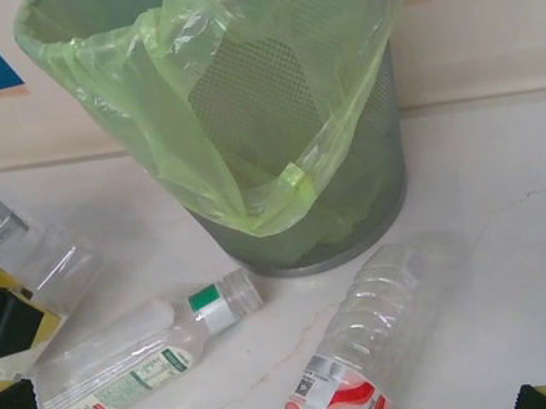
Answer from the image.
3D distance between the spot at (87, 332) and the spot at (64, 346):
2.9 cm
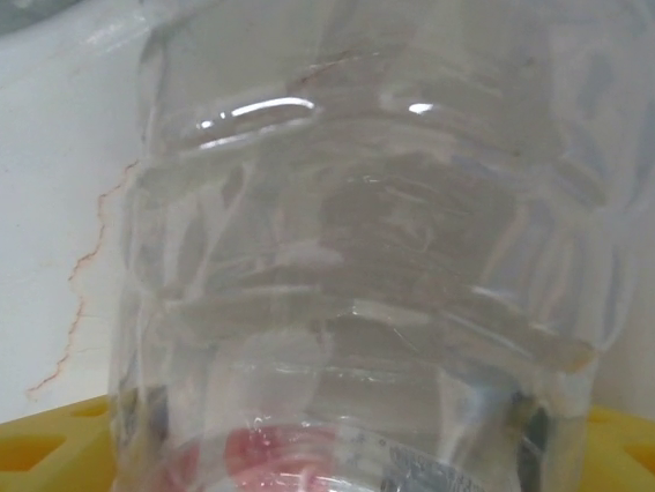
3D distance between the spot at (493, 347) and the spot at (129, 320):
8.3 cm
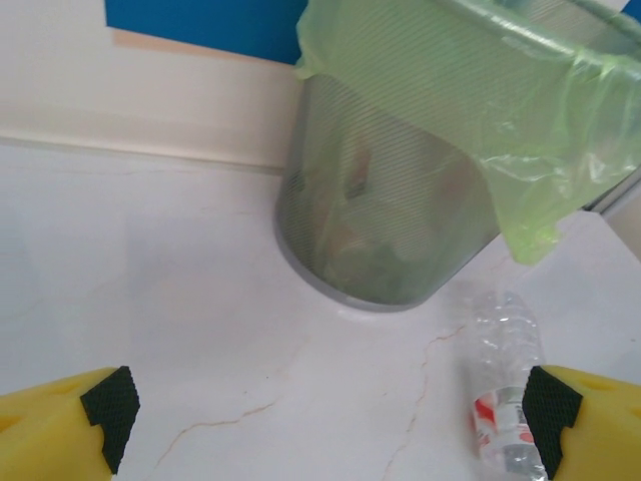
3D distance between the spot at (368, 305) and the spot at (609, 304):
37.5 cm
